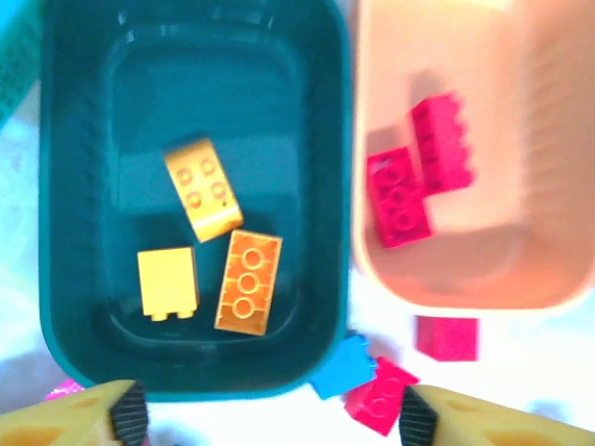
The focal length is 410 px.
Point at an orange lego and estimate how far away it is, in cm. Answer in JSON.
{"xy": [248, 283], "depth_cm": 26.5}
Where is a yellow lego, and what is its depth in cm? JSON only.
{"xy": [204, 190], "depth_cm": 26.1}
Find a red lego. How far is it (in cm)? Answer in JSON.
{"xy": [394, 190], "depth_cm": 27.7}
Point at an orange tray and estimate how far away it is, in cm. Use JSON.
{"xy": [517, 244], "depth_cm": 30.5}
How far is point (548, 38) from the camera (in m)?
0.287
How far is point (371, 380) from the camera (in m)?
0.275
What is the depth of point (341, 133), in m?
0.232
